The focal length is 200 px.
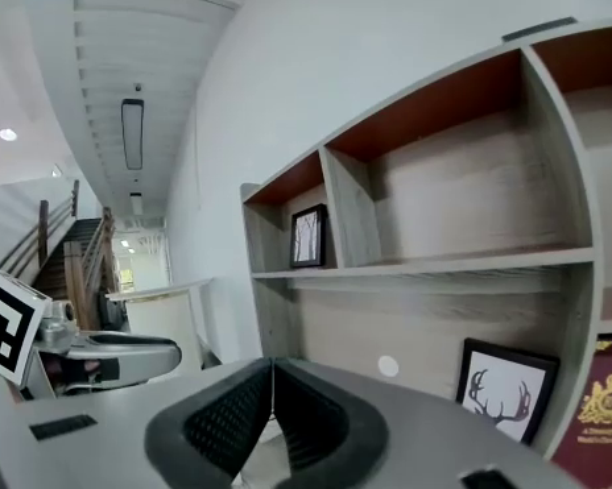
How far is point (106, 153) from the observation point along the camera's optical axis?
1.89 meters

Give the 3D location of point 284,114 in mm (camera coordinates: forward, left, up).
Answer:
(592, 60, 425)

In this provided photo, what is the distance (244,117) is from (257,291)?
2.517 feet

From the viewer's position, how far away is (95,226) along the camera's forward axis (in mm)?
2602

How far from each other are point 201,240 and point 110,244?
10.991ft

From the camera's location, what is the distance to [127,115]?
3.963 feet

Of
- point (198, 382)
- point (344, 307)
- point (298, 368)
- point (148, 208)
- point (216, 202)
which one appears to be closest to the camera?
point (198, 382)

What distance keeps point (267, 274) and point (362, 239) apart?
0.779ft

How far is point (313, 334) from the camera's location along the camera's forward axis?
1.782ft

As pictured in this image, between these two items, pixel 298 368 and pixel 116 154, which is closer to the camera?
pixel 298 368

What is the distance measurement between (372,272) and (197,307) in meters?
2.01

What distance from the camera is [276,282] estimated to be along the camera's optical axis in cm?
57.8

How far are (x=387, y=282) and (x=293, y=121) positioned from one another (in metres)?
0.52

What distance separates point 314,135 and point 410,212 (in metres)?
0.32

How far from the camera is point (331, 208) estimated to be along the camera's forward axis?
0.32 meters

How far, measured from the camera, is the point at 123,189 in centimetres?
285.6

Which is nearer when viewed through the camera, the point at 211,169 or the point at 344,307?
the point at 344,307

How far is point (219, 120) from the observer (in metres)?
1.05

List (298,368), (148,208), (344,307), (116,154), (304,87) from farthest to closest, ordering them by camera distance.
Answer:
1. (148,208)
2. (116,154)
3. (304,87)
4. (344,307)
5. (298,368)

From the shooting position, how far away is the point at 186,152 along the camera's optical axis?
1806mm

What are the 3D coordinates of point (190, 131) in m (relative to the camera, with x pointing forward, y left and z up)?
(1.692, 1.124, 1.185)

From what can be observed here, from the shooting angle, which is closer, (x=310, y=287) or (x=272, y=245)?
(x=310, y=287)

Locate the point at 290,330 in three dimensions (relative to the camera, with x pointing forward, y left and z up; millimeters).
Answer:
(583, 43, -266)
